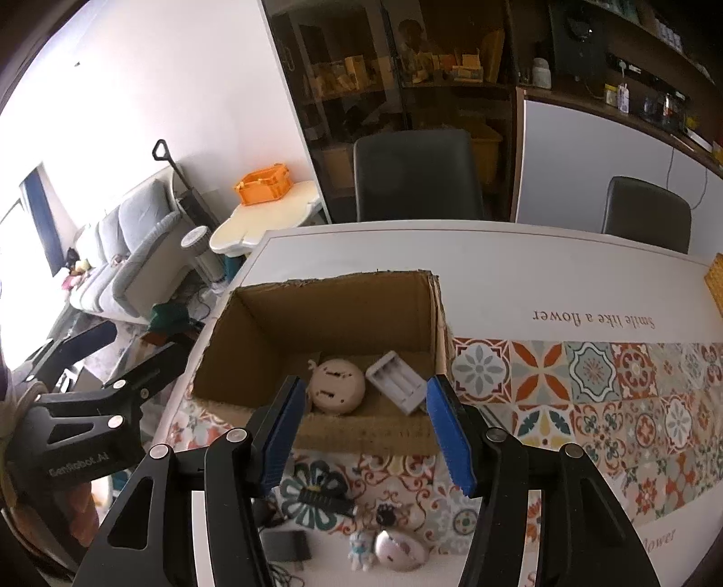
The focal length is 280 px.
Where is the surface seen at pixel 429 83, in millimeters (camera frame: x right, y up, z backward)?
(234, 833, -746)

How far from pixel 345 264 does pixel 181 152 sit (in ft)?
6.096

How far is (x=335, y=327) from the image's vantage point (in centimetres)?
34.7

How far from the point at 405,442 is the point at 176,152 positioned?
2222 millimetres

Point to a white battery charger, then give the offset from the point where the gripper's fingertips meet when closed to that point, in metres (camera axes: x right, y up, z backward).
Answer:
(400, 382), offset (0.042, -0.052, -0.210)

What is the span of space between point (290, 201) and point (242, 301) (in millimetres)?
1205

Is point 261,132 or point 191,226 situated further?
point 191,226

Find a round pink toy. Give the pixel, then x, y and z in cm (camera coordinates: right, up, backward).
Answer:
(337, 385), at (-3.5, -9.0, -33.0)

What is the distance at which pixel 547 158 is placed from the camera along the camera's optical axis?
715mm

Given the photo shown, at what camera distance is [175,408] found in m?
0.393

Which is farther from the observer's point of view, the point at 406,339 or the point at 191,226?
the point at 191,226

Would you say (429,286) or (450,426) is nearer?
(450,426)

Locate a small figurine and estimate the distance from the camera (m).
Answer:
[362, 549], 0.215 m

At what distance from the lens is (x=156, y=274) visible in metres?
1.501

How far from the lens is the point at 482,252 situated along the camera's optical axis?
49.0 cm

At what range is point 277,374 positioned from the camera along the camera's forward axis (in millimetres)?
393

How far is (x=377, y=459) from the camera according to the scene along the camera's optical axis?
30.3 cm

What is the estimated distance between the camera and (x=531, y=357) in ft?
1.118

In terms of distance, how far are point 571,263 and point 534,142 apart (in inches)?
22.60

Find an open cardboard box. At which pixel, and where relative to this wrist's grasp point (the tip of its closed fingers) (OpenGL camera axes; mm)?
(362, 434), offset (-4, -64, -84)

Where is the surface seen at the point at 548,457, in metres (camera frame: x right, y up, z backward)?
(0.058, -0.047, -0.066)

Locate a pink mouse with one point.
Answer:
(400, 554)
